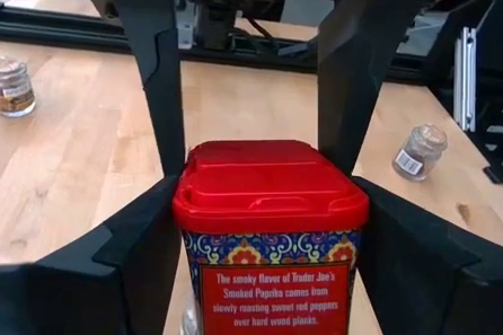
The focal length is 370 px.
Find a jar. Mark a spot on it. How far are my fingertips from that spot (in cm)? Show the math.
Where the fingertips would meet: at (262, 199), depth ≈ 11.0 cm
Jar: at (420, 153), depth ≈ 40.3 cm
Ahead = object depth - fingertip depth = 40.3 - 11.0 = 29.3 cm
Right of the fingertips ≈ 20.2 cm
Down from the fingertips ≈ 0.1 cm
Total distance = √(ahead² + right² + down²) = √(29.3² + 20.2² + 0.1²) = 35.6 cm
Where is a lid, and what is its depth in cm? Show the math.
Position in the image: (262, 186)
Edges: (178, 187), (358, 187)
Size in pixels = 358 - 178 = 180 px
True size ≈ 4.3 cm
Distance = focal length × true size / size in pixels = 370 × 4.3 / 180 = 8.8 cm
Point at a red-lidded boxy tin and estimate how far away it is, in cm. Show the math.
Position in the image: (272, 210)
Edges: (184, 237), (359, 237)
Size in pixels = 359 - 184 = 175 px
True size ≈ 3.9 cm
Distance = focal length × true size / size in pixels = 370 × 3.9 / 175 = 8.2 cm
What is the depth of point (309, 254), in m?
0.081
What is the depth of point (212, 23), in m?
0.520
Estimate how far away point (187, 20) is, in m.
0.593
